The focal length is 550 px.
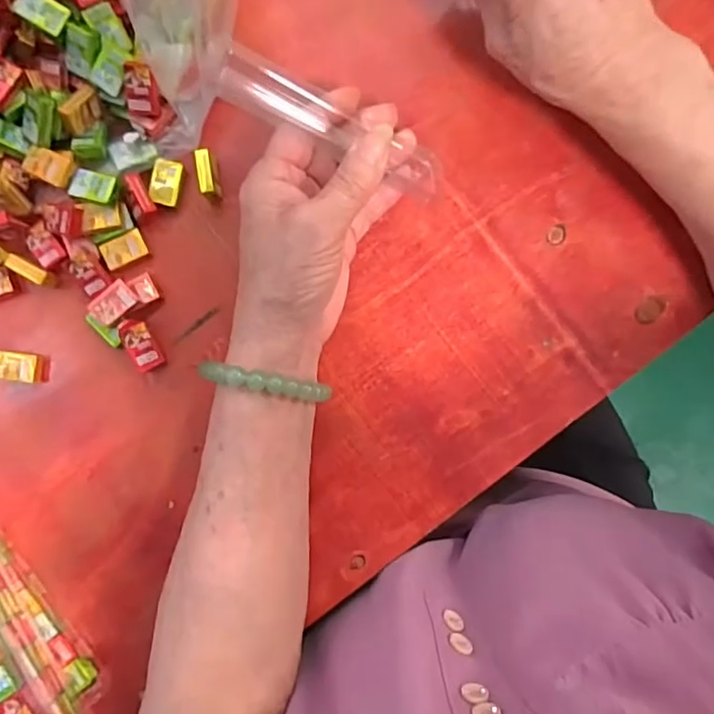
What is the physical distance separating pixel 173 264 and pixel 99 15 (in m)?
0.138

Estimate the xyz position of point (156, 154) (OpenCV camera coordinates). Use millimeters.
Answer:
(-119, -120, 327)

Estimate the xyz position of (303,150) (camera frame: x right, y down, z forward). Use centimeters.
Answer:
(-2.8, -10.8, 29.0)

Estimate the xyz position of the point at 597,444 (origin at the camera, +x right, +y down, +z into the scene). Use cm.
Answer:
(21.7, 7.9, 50.1)

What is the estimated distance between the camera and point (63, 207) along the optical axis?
317 mm

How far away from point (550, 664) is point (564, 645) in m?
0.011

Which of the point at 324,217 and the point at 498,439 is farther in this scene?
the point at 498,439

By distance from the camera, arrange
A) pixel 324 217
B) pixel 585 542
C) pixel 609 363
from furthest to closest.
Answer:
1. pixel 609 363
2. pixel 585 542
3. pixel 324 217

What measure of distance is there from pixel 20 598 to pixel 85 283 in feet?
0.610

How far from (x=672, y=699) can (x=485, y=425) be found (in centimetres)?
15.5

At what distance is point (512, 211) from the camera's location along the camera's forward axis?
0.330m

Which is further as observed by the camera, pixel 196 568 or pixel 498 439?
pixel 498 439

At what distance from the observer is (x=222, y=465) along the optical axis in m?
0.273

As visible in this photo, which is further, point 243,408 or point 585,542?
point 585,542

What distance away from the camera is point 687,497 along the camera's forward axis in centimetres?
103.3

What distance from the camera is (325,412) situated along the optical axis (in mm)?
332

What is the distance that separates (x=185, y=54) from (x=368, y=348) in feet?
0.634

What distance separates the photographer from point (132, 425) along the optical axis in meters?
0.331

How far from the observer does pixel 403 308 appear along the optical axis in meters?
0.331

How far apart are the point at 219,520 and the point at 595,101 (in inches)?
10.99

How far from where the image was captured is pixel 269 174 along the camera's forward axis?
0.273m

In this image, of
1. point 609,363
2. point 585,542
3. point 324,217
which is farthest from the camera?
point 609,363

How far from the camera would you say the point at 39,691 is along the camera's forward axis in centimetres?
29.6
